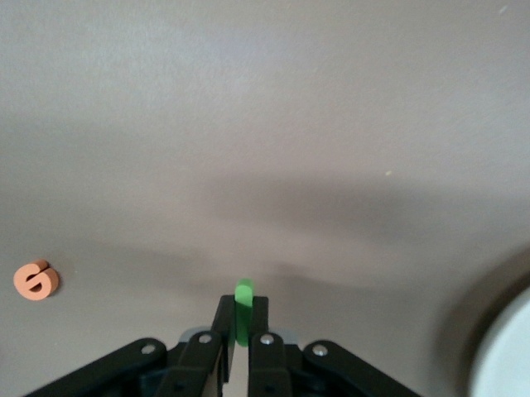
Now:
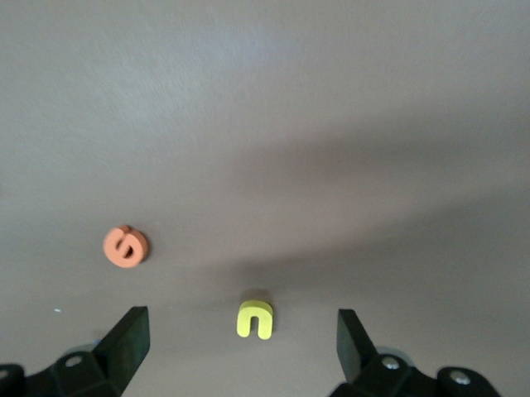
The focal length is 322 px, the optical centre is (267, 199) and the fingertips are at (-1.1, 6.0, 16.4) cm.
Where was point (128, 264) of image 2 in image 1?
[35, 297]
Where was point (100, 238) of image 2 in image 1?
[13, 269]
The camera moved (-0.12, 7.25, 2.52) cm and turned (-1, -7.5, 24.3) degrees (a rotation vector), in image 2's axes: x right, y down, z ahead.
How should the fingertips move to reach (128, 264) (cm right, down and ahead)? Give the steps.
In image 1: (35, 297)
Lens distortion: small
With the camera's turn undone = (35, 297) rotated by (1, 7.5, -24.3) degrees = (147, 356)
Shift in y = 356 - 264 = 92 px
Pixels from centre = 356 - 199 = 157 px
Depth = (focal length * move down - pixels from centre * move ahead) / shift = (322 * 7.25 - 157 * 2.52) / 92 = (2334.5 - 395.64) / 92 = 1938.86 / 92 = 21.1 cm
Right of the camera = (x - centre x) * depth / focal length = (128 - 267) * 21.1 / 322 = -9.1 cm
Down from the camera = (y - centre y) * depth / focal length = (264 - 199) * 21.1 / 322 = 4.3 cm
Offset = (right, down, depth) - fingertips = (-9.1, 4.3, 21.1) - (-1.1, 6.0, 16.4) = (-8.0, -1.7, 4.7) cm
Between the fingers? no
